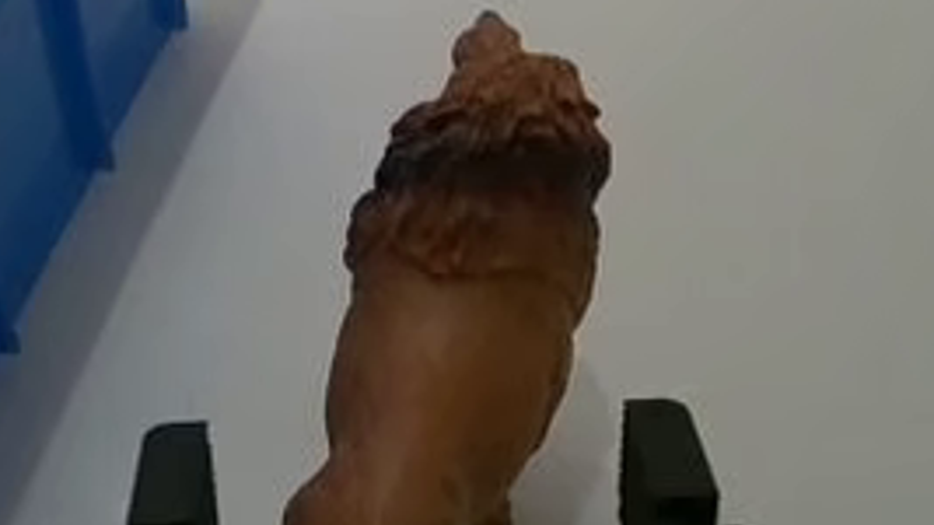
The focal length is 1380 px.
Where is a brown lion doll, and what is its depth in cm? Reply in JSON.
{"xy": [456, 264], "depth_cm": 17.8}
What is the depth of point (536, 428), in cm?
18.1
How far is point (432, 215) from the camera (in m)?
0.18
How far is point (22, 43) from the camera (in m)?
0.22
